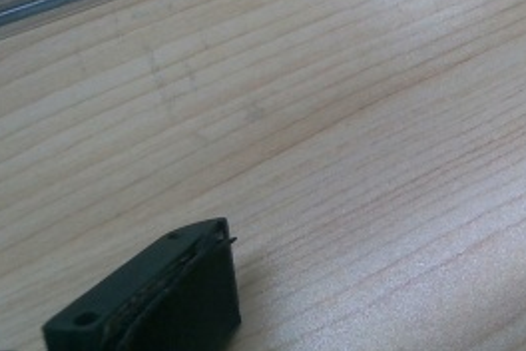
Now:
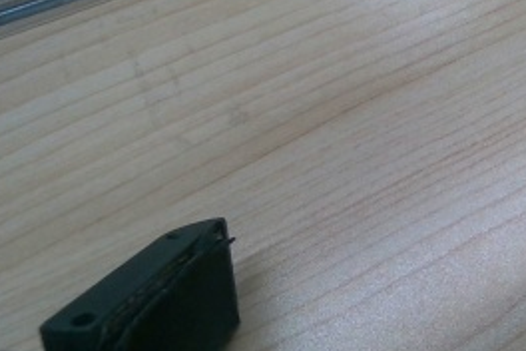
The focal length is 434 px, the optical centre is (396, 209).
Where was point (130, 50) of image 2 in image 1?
[146, 46]
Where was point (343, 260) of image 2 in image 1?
[362, 256]
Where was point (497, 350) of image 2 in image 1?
[515, 346]
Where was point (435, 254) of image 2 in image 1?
[453, 251]
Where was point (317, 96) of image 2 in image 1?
[334, 93]
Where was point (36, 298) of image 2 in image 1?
[57, 292]
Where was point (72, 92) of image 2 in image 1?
[89, 87]
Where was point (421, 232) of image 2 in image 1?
[439, 229]
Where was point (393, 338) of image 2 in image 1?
[412, 334]
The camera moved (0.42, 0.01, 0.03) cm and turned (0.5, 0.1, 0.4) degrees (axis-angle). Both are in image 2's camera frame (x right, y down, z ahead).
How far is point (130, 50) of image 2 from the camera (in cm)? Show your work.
Match in image 1: (146, 46)
Lens distortion: small
Without the rotation = (146, 46) rotated by (-0.5, -0.1, -0.4) degrees = (145, 52)
Parallax in x = 145 - 130 = 15 px
Pixels from centre = 145 - 396 = -251 px
Depth = (focal length * move right - pixels from centre * move ahead) / parallax = (434 * 0.42 - (-251) * 0.03) / 15 = (182.28 - (-7.53)) / 15 = 189.81 / 15 = 12.7 cm
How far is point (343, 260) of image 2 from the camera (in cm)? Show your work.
Match in image 1: (362, 256)
Lens distortion: small
Without the rotation = (362, 256) rotated by (-0.5, -0.1, -0.4) degrees = (362, 260)
Parallax in x = 362 - 343 = 19 px
Pixels from centre = 362 - 396 = -34 px
Depth = (focal length * move right - pixels from centre * move ahead) / parallax = (434 * 0.42 - (-34) * 0.03) / 19 = (182.28 - (-1.02)) / 19 = 183.3 / 19 = 9.6 cm
